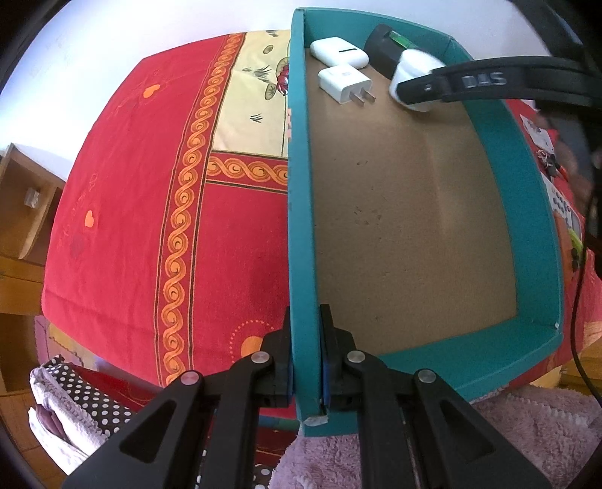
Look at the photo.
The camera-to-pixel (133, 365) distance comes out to 0.142 meters.
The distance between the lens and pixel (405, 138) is 0.190 meters.
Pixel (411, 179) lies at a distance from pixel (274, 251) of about 0.132 meters.
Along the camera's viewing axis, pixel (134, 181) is 0.167 meters out.
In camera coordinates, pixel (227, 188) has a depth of 0.168 meters.
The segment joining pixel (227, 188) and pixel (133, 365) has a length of 0.175 meters.
